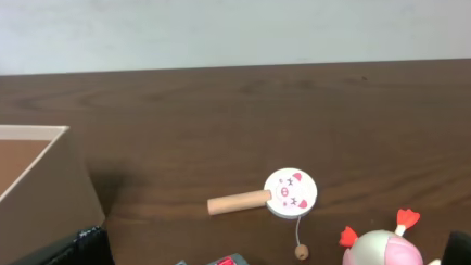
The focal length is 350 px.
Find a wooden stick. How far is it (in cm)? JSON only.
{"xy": [249, 200], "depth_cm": 32.5}
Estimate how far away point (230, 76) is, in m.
0.582
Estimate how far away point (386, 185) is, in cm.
35.8
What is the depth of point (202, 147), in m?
0.418
